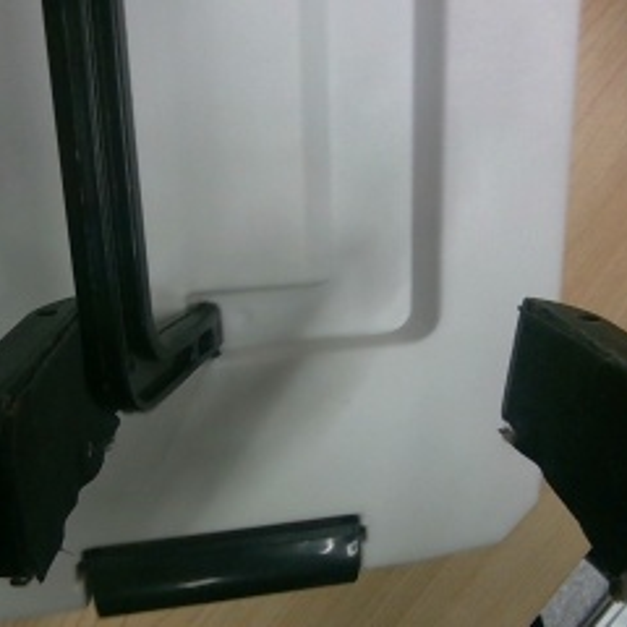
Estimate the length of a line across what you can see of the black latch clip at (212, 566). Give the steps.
Actual size ≈ 7.2 cm
Edges: (84, 584), (361, 546)
Apparent size = √((361 − 84)² + (584 − 546)²) = 280 px
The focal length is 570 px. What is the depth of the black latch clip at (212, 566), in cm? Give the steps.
Depth = focal length × actual size ÷ apparent size = 570 × 7.2 ÷ 280 = 14.7 cm
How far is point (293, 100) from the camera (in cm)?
12.9
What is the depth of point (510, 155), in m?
0.135
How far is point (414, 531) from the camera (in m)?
0.155
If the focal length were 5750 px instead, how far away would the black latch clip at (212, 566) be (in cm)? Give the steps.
Depth = focal length × actual size ÷ apparent size = 5750 × 7.2 ÷ 280 = 147.9 cm
